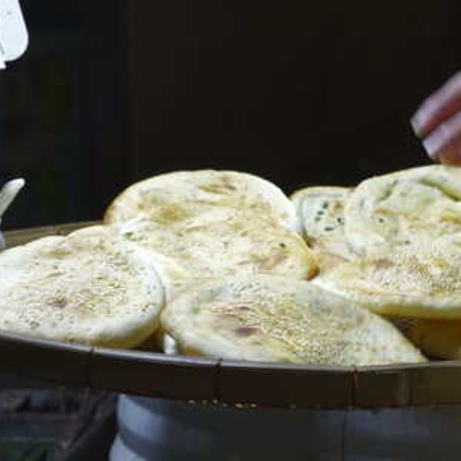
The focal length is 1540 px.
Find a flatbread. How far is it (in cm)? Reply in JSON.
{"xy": [281, 325], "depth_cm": 117.1}
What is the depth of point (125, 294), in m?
1.208
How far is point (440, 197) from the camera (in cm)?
147.7
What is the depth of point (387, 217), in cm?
143.6
